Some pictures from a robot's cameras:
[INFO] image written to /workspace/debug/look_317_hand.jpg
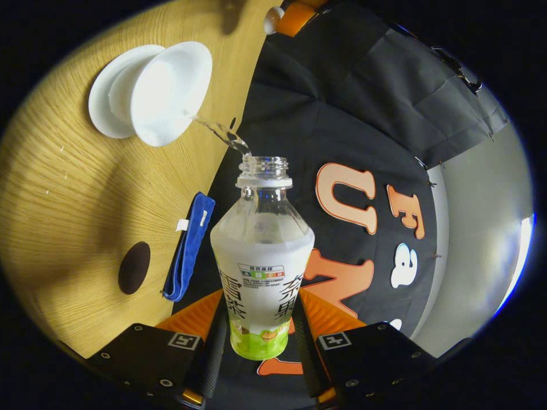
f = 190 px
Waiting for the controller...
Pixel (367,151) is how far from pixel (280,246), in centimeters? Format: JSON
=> {"answer_cm": 82.3}
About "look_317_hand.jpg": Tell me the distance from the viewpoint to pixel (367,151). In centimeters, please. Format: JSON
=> {"answer_cm": 72.0}
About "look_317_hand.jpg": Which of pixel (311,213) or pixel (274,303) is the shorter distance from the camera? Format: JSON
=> {"answer": "pixel (274,303)"}
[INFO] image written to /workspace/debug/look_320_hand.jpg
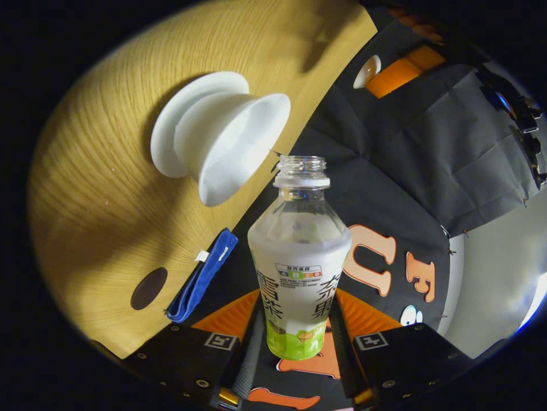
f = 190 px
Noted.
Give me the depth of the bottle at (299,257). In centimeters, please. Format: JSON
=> {"answer_cm": 7.6}
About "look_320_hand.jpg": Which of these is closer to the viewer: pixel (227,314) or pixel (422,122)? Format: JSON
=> {"answer": "pixel (227,314)"}
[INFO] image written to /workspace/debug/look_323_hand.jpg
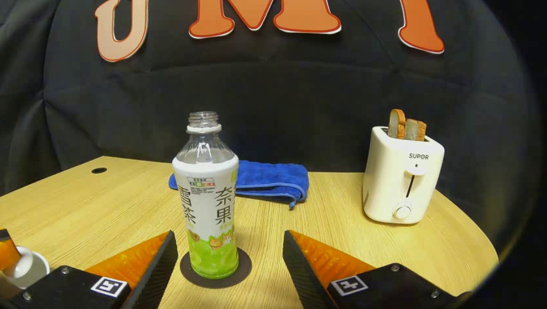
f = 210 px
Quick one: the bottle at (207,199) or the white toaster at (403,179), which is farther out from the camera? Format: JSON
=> {"answer": "white toaster"}
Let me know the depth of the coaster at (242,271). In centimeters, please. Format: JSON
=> {"answer_cm": 21.6}
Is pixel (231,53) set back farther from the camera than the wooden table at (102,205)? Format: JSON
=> {"answer": true}
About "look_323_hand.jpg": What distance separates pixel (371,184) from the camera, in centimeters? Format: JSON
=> {"answer_cm": 33.6}
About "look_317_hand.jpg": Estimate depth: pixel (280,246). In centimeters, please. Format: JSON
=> {"answer_cm": 8.0}
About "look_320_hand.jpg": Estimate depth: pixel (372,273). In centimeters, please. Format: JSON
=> {"answer_cm": 59.8}
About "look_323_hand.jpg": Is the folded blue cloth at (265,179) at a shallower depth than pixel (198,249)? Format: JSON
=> {"answer": false}
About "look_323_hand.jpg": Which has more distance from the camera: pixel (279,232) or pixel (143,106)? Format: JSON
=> {"answer": "pixel (143,106)"}
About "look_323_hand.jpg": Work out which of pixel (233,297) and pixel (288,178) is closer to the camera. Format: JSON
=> {"answer": "pixel (233,297)"}
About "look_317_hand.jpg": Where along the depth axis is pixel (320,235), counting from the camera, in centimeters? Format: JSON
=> {"answer_cm": 55.9}
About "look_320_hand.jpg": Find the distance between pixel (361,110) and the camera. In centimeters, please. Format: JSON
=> {"answer_cm": 75.7}
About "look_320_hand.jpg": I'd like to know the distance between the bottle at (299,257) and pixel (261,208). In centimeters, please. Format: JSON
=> {"answer_cm": 60.8}
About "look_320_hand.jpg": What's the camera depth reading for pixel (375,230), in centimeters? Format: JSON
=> {"answer_cm": 68.7}
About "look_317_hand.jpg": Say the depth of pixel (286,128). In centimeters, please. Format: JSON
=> {"answer_cm": 63.4}
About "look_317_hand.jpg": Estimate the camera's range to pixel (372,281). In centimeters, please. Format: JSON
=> {"answer_cm": 57.7}
